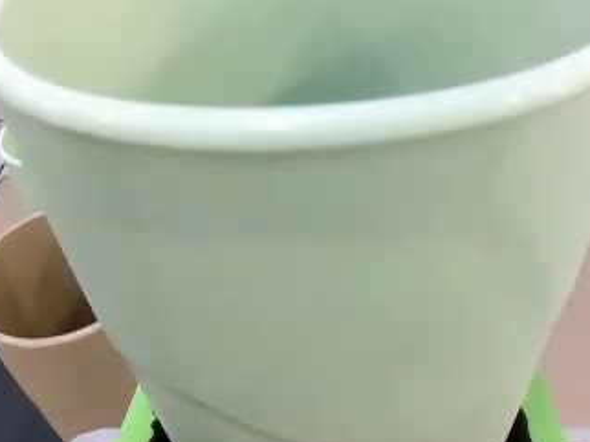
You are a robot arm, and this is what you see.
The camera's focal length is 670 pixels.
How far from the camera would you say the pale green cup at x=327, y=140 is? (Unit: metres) About 0.046 metres.
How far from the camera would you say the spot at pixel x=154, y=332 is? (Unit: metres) About 0.070 metres.
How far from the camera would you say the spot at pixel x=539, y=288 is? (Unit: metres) About 0.069 metres.
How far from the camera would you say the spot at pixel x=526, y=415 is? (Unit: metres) About 0.113 metres.
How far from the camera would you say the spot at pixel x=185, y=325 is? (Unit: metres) About 0.066 metres.
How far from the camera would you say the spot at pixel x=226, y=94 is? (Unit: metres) About 0.118 metres.
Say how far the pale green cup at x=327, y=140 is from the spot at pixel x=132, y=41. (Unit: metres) About 0.066 metres.
